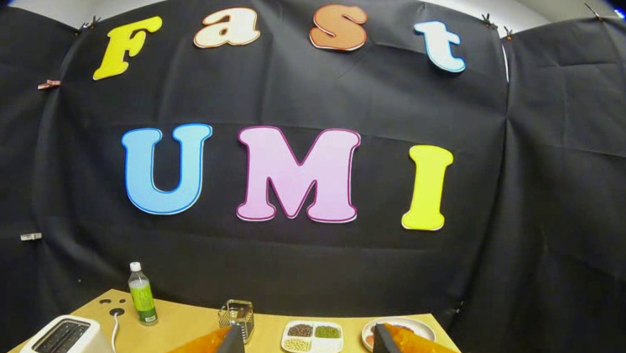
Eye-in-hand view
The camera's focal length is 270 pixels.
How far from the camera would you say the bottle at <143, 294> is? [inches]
23.1 in
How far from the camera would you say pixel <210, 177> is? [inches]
32.5 in
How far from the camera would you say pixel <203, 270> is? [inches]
31.8 in
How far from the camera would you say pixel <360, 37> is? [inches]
35.4 in
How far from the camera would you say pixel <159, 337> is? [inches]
21.1 in
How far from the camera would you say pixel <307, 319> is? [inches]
28.5 in
